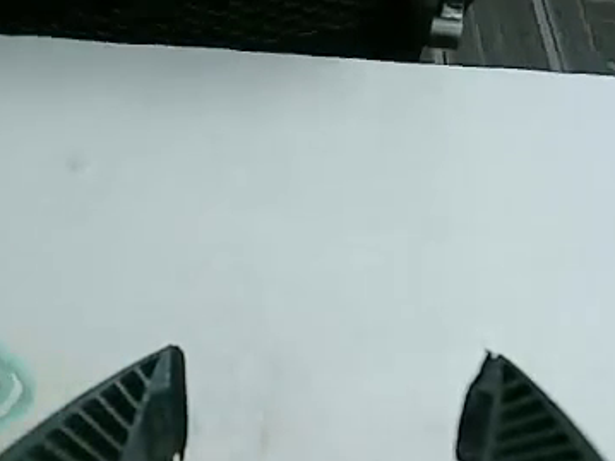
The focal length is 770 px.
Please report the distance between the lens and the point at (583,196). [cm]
46.9 centimetres.

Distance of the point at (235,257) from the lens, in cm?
42.0 centimetres.

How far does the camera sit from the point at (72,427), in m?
0.108 metres.

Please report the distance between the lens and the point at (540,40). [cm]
163.5 centimetres.

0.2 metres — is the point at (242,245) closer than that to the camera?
No.

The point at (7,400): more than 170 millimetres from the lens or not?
Yes.

